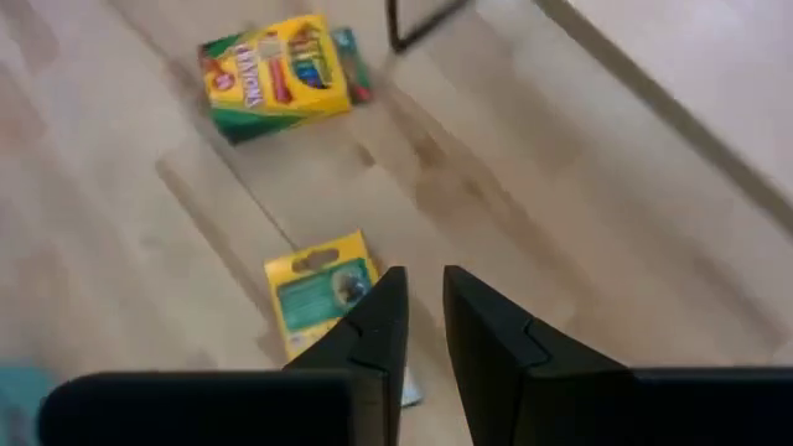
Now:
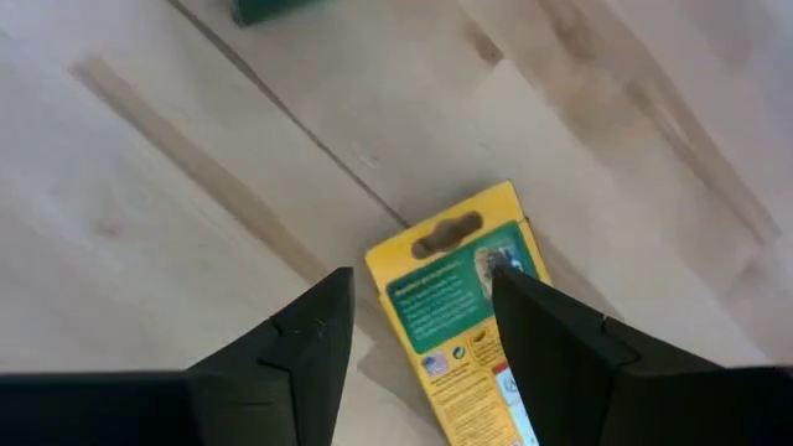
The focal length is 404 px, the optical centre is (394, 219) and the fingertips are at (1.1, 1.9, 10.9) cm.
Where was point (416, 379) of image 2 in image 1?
[285, 351]
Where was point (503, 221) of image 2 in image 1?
[353, 256]
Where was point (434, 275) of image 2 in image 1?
[306, 284]
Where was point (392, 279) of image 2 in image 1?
[280, 283]
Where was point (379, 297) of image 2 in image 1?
[271, 293]
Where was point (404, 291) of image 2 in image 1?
[287, 292]
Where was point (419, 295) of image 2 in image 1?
[295, 295]
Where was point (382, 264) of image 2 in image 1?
[274, 272]
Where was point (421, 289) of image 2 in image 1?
[298, 292]
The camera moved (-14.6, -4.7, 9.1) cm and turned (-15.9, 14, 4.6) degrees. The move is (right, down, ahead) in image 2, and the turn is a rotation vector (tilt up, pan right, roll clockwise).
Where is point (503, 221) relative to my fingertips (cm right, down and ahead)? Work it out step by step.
Same point in image 1: (353, 256)
Lens distortion: small
Corrected for the turn = (353, 256) rotated by (15.9, -14, -4.6) degrees = (246, 149)
Parallax in x = 246 - 503 = -257 px
Pixels from centre = 246 - 394 = -148 px
Depth = (focal length · move right - pixels from centre · move ahead) / parallax = (404 · (-14.6) - (-148) · 9.1) / (-257) = (-5898.4 - (-1346.8)) / (-257) = -4551.6 / (-257) = 17.7 cm
Right of the camera = (x - centre x) · depth / focal length = (503 - 394) · 17.7 / 404 = 4.8 cm
Down from the camera = (y - centre y) · depth / focal length = (221 - 219) · 17.7 / 404 = 0.1 cm
Offset = (right, down, depth) - fingertips = (4.8, 0.1, 17.7) - (1.1, 1.9, 10.9) = (3.7, -1.8, 6.8) cm
Is that point where the fingertips would close? no
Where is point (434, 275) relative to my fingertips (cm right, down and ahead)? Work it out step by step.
Same point in image 1: (306, 284)
Lens distortion: small
Corrected for the turn = (306, 284) rotated by (15.9, -14, -4.6) degrees = (197, 183)
Parallax in x = 197 - 434 = -237 px
Pixels from centre = 197 - 394 = -197 px
Depth = (focal length · move right - pixels from centre · move ahead) / parallax = (404 · (-14.6) - (-197) · 9.1) / (-237) = (-5898.4 - (-1792.7)) / (-237) = -4105.7 / (-237) = 17.3 cm
Right of the camera = (x - centre x) · depth / focal length = (434 - 394) · 17.3 / 404 = 1.7 cm
Down from the camera = (y - centre y) · depth / focal length = (275 - 219) · 17.3 / 404 = 2.4 cm
Offset = (right, down, depth) - fingertips = (1.7, 2.4, 17.3) - (1.1, 1.9, 10.9) = (0.6, 0.5, 6.4) cm
Is that point where the fingertips would close? no
